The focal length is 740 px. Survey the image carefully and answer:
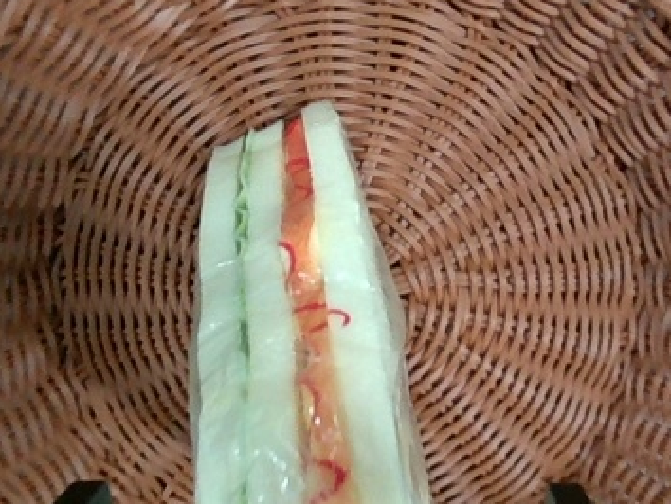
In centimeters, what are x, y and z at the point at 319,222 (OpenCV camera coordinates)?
(-0.4, -0.8, 21.3)

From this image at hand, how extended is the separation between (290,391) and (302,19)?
14.3cm

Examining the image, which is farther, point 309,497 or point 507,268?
point 507,268

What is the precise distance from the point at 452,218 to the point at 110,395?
0.142 m

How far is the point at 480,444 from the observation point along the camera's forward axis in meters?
0.270

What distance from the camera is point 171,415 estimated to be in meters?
0.277

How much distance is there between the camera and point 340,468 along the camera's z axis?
168 mm

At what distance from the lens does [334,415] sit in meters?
0.176

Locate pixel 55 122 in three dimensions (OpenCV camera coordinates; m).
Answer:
(-0.096, -0.045, 0.260)

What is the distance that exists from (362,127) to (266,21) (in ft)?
0.168

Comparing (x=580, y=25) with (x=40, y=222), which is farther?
(x=40, y=222)

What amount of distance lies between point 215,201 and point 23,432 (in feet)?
0.358

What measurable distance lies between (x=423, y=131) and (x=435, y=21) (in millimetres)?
39

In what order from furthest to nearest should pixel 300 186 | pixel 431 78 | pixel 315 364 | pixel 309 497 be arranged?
pixel 431 78
pixel 300 186
pixel 315 364
pixel 309 497

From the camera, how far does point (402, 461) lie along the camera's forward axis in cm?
17.6

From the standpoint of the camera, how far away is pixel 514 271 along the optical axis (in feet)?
0.860

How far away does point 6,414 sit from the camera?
25.8 centimetres

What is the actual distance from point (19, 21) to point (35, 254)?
0.083m

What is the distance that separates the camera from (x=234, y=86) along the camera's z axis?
0.869ft

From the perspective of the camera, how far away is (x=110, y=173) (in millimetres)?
270

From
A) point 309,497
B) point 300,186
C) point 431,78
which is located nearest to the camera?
point 309,497

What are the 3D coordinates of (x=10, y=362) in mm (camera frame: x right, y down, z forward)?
(-113, 39, 264)

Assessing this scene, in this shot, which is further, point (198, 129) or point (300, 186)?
point (198, 129)
